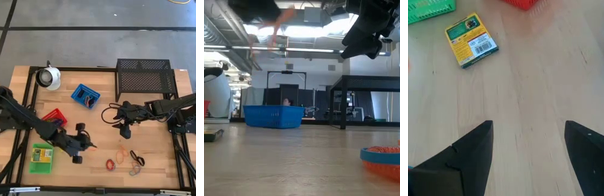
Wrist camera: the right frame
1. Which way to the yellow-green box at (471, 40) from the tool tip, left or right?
left
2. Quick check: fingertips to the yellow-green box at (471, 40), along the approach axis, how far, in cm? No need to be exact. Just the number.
27
